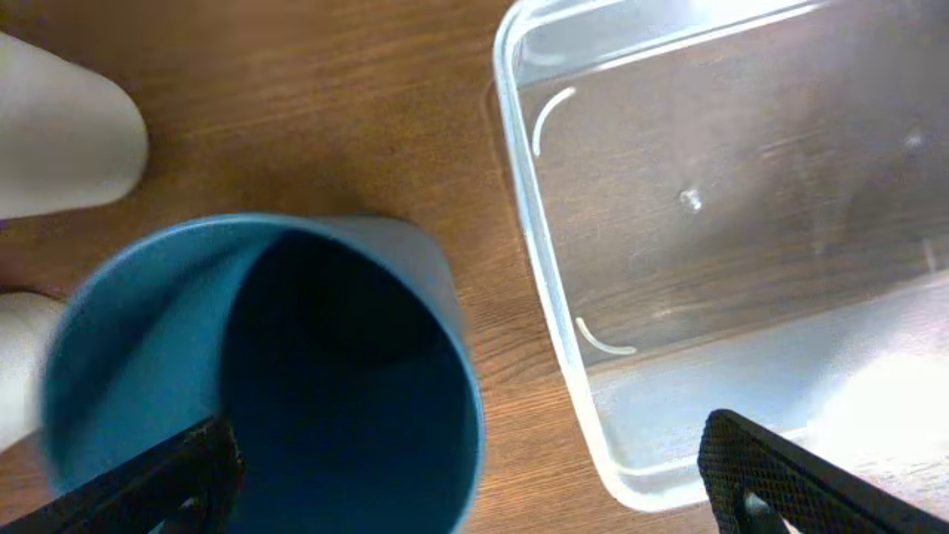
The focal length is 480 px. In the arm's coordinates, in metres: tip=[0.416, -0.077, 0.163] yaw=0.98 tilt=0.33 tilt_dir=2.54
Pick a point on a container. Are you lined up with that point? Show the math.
Container: pixel (727, 125)
Where the gripper would land: (472, 291)
Offset right in the image ≈ 0.133 m
Offset up in the image ≈ 0.091 m
Image right, in the arm's axes = (cos(yaw), sin(yaw)) = (cos(0.98), sin(0.98)) = (0.557, 0.830)
Image up, in the arm's axes = (-sin(yaw), cos(yaw)) = (-0.830, 0.557)
Move = offset right × image right + offset up × image up = 0.133 × (0.557, 0.830) + 0.091 × (-0.830, 0.557) = (-0.001, 0.161) m
Target = tip + move = (0.416, -0.077) + (-0.001, 0.161) = (0.415, 0.084) m
Distance to move = √((-0.001)² + 0.161²) = 0.161 m
Lined up (within 0.02 m)? 0.161 ≥ 0.02, so no
